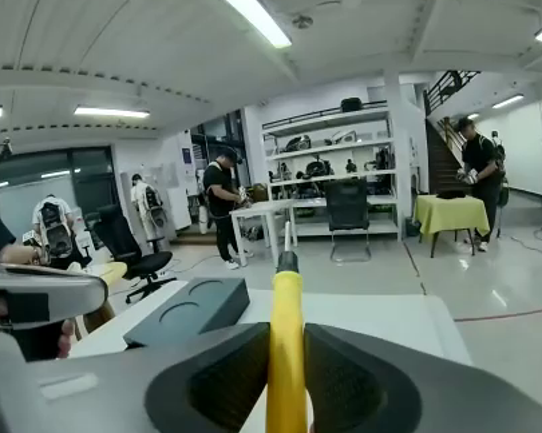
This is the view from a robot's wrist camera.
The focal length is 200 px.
Question: Which is the more distant of point (325, 44) and point (130, 147)?
Answer: Point (130, 147)

Question: What distance separates point (352, 100) from the camera?
Answer: 2.51 m

Question: I need to know which is nearer the camera, point (139, 157) or point (457, 282).
Answer: Point (457, 282)

Question: Please determine how far apart point (139, 157) and point (119, 318) are.
Answer: 5.17 m

Question: camera to point (119, 318) distance pls
Answer: 0.46 m

Question: From the viewpoint of this shot, is point (315, 128) under 2 m away? Reply YES or NO.
Answer: NO

